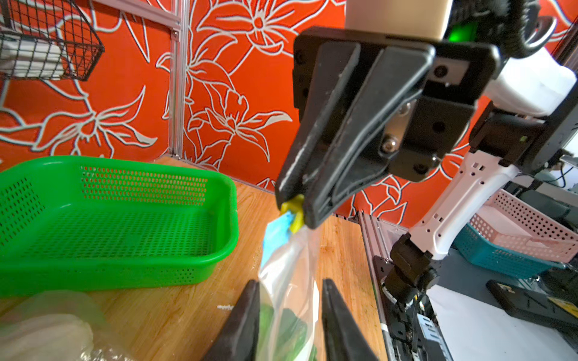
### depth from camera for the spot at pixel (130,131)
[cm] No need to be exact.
58cm

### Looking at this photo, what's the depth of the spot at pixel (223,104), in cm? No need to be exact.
70cm

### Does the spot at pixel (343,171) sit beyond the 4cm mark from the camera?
yep

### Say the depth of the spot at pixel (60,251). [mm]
344mm

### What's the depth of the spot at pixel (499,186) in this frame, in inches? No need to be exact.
13in

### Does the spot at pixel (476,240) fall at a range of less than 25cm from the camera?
nope

